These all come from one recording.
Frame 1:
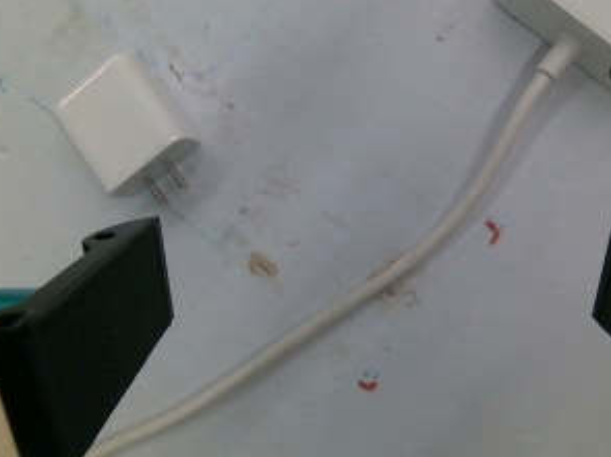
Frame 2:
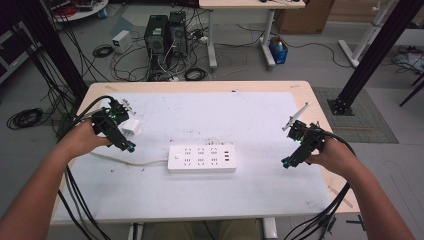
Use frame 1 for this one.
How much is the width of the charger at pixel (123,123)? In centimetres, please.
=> 4.8 cm
